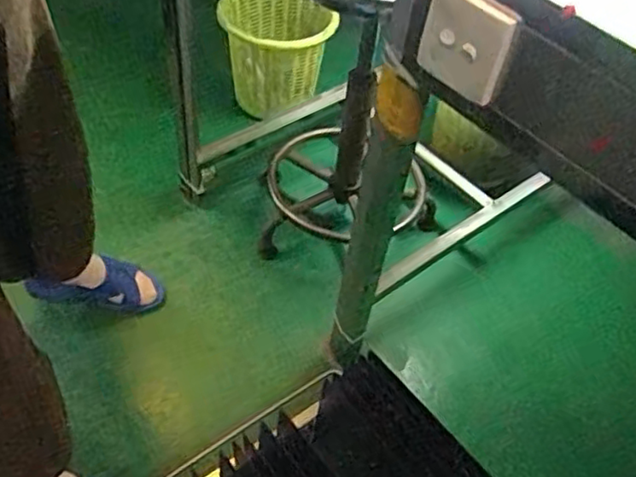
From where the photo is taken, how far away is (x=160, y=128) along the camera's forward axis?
4.694 feet

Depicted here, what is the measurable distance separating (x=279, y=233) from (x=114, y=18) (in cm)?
57.7

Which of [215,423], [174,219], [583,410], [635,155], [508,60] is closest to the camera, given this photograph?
[635,155]

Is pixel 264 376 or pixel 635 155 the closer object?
pixel 635 155

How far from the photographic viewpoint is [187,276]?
4.417 ft

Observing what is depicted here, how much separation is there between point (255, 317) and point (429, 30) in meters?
0.78

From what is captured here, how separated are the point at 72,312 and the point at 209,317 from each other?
258 mm

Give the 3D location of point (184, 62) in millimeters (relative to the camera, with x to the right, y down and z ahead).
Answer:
(-237, -311, 1168)

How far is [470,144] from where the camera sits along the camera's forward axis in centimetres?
143.4

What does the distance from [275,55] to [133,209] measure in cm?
50.3

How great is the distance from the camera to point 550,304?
135.4 cm

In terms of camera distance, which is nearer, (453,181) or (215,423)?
(215,423)

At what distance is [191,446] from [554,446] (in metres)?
0.73

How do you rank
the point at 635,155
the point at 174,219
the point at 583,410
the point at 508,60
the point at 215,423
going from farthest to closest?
the point at 174,219
the point at 583,410
the point at 215,423
the point at 508,60
the point at 635,155

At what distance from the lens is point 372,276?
97.1 centimetres

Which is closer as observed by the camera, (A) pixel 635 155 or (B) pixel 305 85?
(A) pixel 635 155

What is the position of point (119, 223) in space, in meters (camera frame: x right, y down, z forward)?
(-0.421, -0.032, 1.379)

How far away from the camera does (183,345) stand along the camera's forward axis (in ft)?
4.08

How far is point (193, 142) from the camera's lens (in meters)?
1.35

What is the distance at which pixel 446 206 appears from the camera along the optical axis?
55.13 inches

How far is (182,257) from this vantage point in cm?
136.9

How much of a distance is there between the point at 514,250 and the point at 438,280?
0.20m

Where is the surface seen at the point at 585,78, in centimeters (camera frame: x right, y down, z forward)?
(22.0, -13.2, 54.8)
